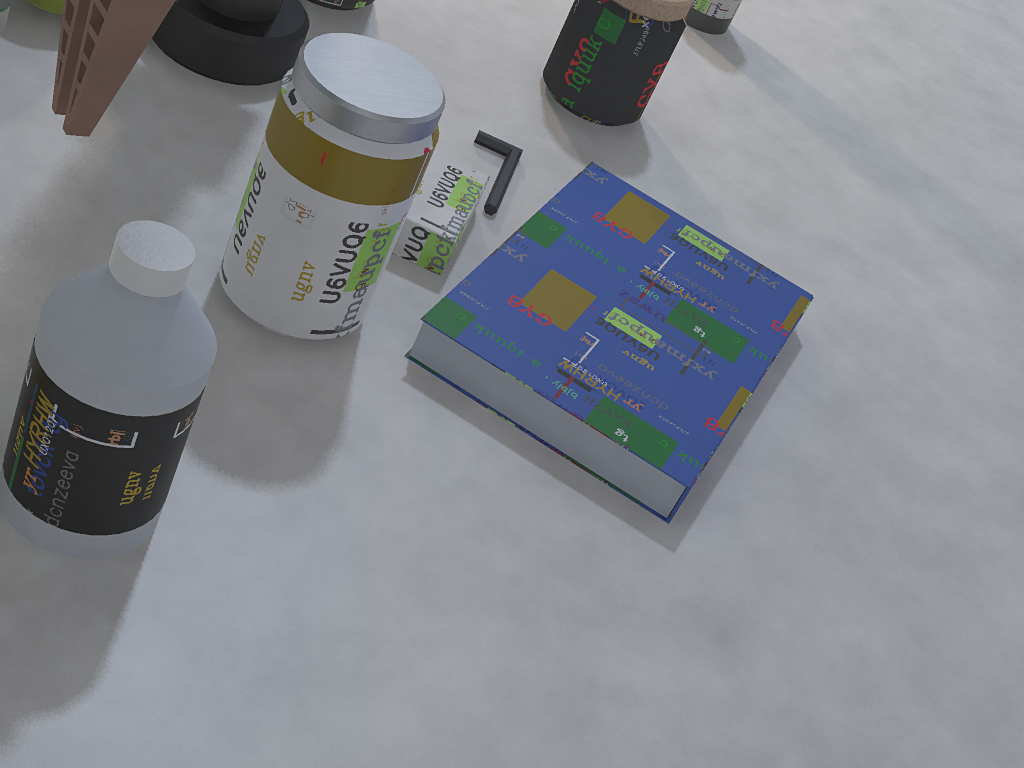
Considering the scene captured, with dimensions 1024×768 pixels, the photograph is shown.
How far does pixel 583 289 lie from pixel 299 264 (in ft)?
0.617

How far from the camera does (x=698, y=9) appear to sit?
1.305m

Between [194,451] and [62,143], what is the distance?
0.766ft

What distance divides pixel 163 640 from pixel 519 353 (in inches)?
10.53

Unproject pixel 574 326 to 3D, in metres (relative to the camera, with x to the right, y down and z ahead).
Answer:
(0.034, -0.031, 0.888)

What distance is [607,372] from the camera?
86.8cm

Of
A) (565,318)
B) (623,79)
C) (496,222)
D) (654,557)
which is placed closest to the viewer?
(654,557)

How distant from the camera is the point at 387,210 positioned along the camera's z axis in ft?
2.589

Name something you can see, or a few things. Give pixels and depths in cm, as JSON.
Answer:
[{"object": "book", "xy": [614, 336], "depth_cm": 89.6}, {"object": "hex key", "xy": [505, 169], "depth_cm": 102.4}]

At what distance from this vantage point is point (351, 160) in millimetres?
760

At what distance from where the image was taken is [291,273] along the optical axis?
80.2 cm

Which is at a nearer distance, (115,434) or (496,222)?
(115,434)

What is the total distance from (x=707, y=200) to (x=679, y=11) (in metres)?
0.127

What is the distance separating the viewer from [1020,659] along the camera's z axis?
0.861m

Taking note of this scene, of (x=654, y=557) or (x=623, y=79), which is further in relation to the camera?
(x=623, y=79)

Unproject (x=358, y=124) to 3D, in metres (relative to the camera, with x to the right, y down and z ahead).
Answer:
(-0.071, -0.120, 0.752)

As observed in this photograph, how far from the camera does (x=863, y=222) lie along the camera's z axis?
117.1 centimetres

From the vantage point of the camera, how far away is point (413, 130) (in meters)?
0.763
